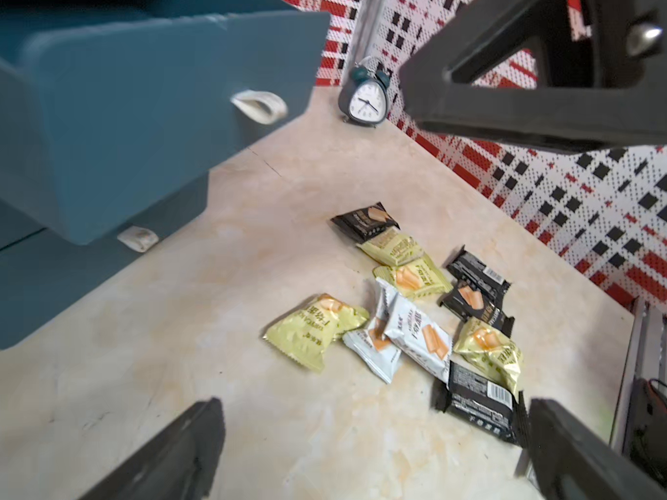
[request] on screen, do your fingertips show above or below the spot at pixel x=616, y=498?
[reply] above
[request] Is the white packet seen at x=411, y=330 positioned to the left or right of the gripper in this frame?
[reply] right
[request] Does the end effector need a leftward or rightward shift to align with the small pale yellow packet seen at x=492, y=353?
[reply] right
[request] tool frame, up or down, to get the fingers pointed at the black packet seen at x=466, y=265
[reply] down
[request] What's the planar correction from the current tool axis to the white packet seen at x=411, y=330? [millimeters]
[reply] 36 mm right and 124 mm down
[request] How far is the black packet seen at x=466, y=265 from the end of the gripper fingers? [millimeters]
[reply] around 356 mm
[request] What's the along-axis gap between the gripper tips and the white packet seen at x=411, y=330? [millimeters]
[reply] around 168 mm
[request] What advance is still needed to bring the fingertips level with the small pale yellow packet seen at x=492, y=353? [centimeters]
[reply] around 18.1 cm
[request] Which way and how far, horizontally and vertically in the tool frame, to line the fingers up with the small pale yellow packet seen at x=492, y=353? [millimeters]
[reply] 121 mm right and 164 mm down
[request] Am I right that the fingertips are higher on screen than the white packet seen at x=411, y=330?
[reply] no
